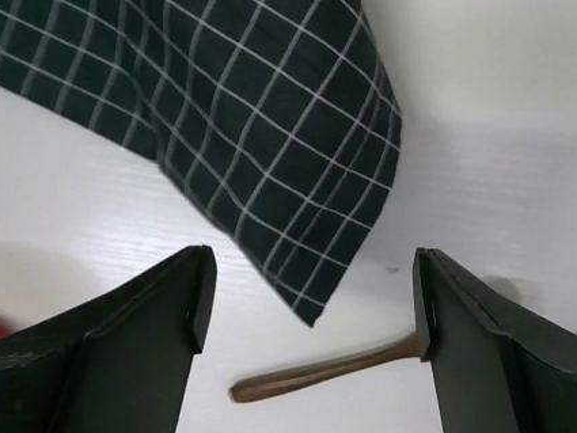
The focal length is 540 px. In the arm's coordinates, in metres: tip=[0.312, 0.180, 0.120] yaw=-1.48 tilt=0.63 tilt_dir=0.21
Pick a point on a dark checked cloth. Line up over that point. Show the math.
Dark checked cloth: at (174, 8)
Spot straight below the gripper: (328, 213)
Gap right in the image ≈ -0.058 m
Gap up in the image ≈ 0.073 m
Image right, in the arm's axes = (cos(yaw), sin(yaw)) = (cos(-1.48), sin(-1.48)) = (0.091, -0.996)
Image up, in the arm's axes = (-sin(yaw), cos(yaw)) = (0.996, 0.091)
Move = gap right · image right + gap up · image up = -0.058 · (0.091, -0.996) + 0.073 · (0.996, 0.091) = (0.067, 0.064) m
New position = tip + move = (0.312, 0.180) + (0.067, 0.064) = (0.379, 0.244) m
Length of the move = √(0.067² + 0.064²) = 0.093 m
Lined up before the move (within 0.02 m)? 0.093 ≥ 0.02, so no
